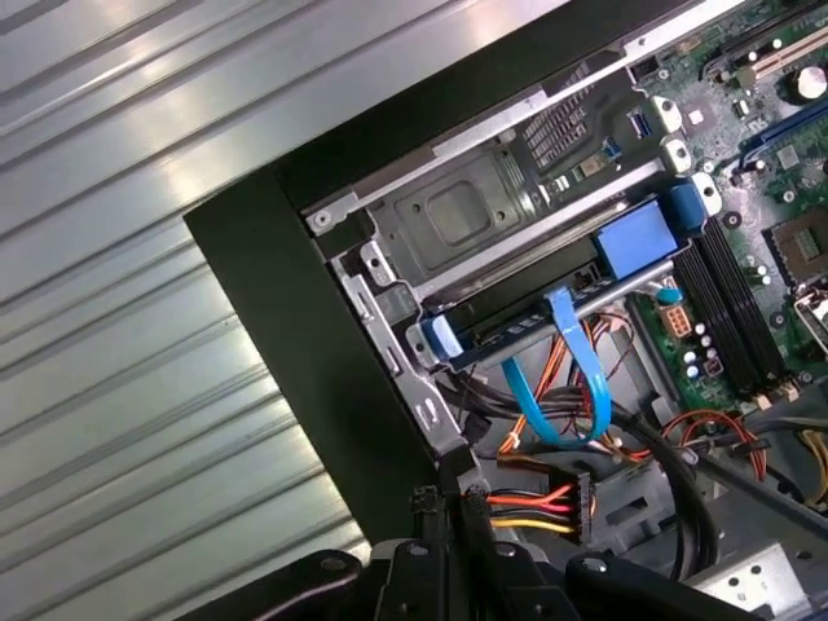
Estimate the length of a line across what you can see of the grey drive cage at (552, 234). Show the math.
Physical size ≈ 13.9 cm
Endpoints: (368, 335), (692, 158)
Size in the image = √((692 - 368)² + (335 - 158)²) = 369 px
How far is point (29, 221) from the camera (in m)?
0.344
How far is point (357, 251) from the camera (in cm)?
19.1
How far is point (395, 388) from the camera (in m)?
0.185
